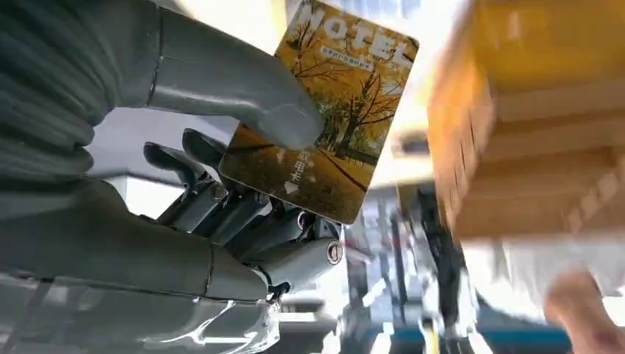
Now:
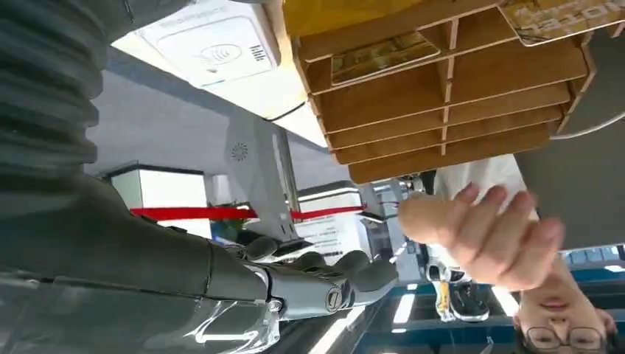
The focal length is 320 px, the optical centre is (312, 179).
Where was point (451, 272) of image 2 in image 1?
[443, 324]
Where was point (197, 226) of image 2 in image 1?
hidden
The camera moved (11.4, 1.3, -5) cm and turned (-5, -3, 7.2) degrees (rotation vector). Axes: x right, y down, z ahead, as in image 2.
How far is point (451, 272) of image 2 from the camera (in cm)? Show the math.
Match in image 1: (443, 324)
Lens distortion: small
Without the rotation = (443, 324) rotated by (5, 3, -7.2) degrees = (474, 276)
Shift in x = 474 − 451 = 23 px
Pixels from centre = 474 − 312 = 162 px
Depth = (focal length × move right − pixels from centre × move ahead) ÷ shift = (320 × 11.4 − 162 × (-5)) ÷ 23 = (3648 − (-810)) ÷ 23 = 4458 ÷ 23 = 193.8 cm
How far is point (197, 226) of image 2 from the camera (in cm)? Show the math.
Match in image 1: hidden, so can't triangulate
Depth ≈ 362.9 cm
